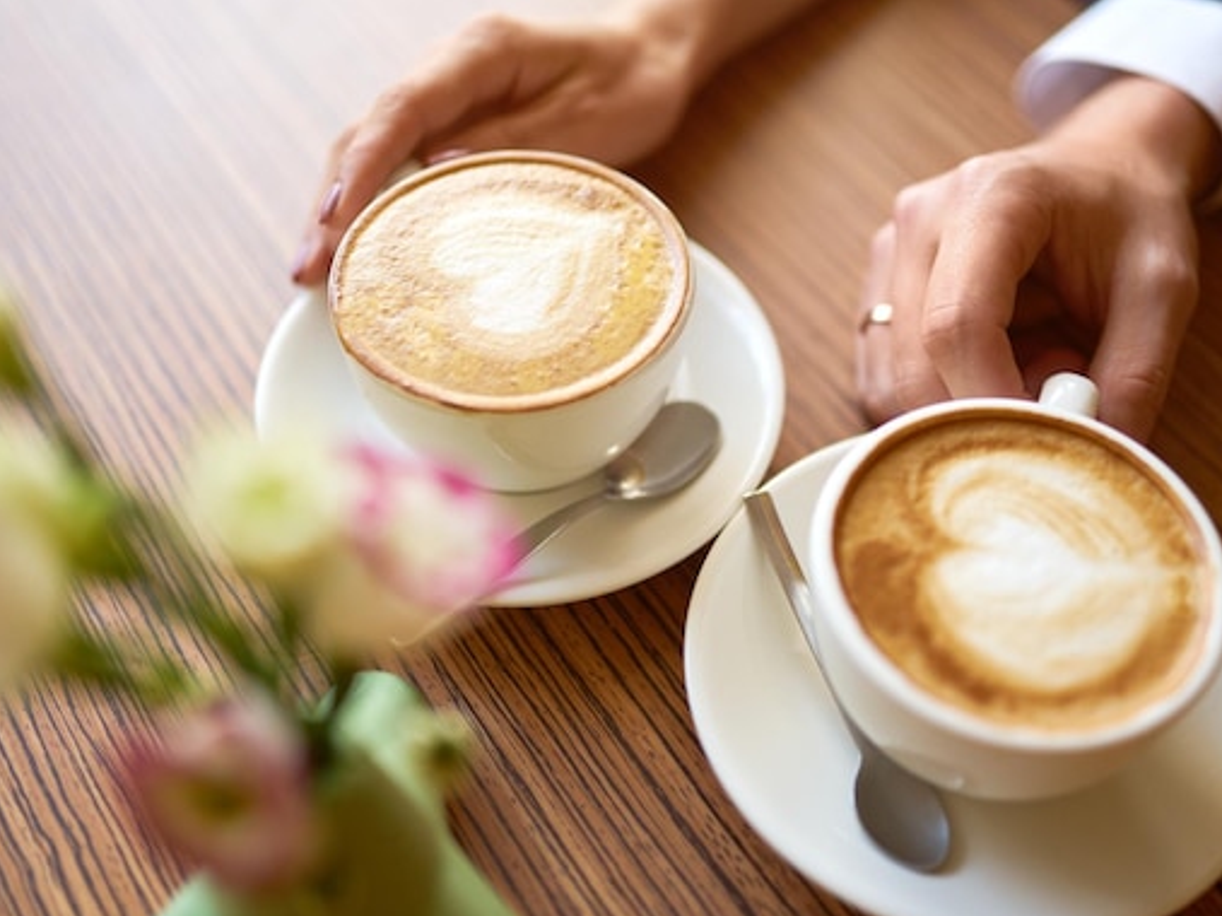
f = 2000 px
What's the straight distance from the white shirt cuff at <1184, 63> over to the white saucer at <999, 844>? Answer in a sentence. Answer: The vector from the white shirt cuff at <1184, 63> to the white saucer at <999, 844> has a length of 28.9 cm.
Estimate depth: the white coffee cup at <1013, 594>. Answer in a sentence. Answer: From the viewpoint of this photo, the white coffee cup at <1013, 594> is 48.6 cm away.
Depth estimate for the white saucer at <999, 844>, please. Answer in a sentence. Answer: The scene depth at the white saucer at <999, 844> is 50.1 cm.
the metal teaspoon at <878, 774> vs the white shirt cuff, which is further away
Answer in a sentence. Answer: Measured from the camera, the farther of the metal teaspoon at <878, 774> and the white shirt cuff is the white shirt cuff.
